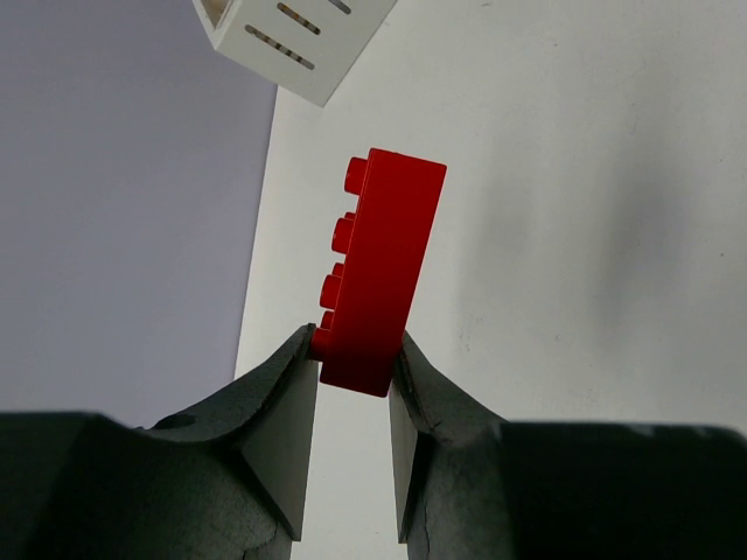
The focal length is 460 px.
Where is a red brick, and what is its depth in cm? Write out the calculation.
Position in the image: (384, 257)
Edges: (342, 387), (401, 154)
Span in pixels = √((401 − 342)² + (387 − 154)²) = 240 px
Actual span ≈ 6.3 cm
Distance from the camera = focal length × actual span / span in pixels = 460 × 6.3 / 240 = 12.1 cm
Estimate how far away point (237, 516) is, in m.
0.06
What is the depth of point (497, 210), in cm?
32.9
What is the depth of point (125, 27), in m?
0.45
